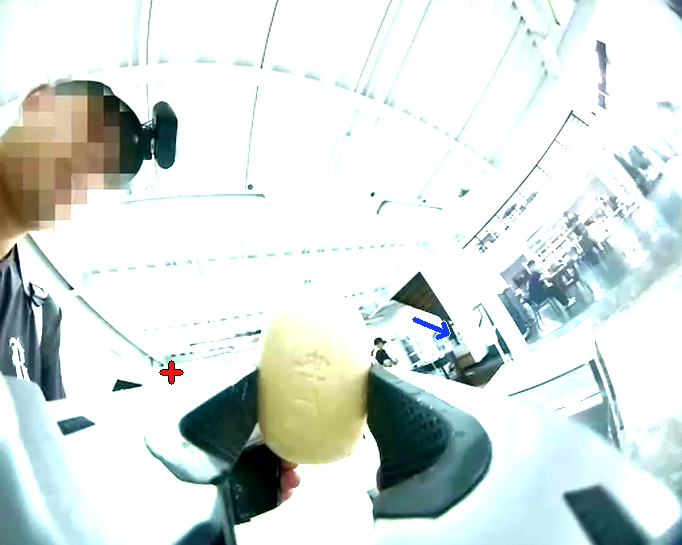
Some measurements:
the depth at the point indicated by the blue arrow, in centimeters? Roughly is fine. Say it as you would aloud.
Four hundred fifty-eight centimetres.
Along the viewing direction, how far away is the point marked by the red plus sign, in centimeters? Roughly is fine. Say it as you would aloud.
Three hundred fourteen centimetres.
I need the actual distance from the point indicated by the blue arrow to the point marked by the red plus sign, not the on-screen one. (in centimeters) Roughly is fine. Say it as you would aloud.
Six hundred twenty-three centimetres.
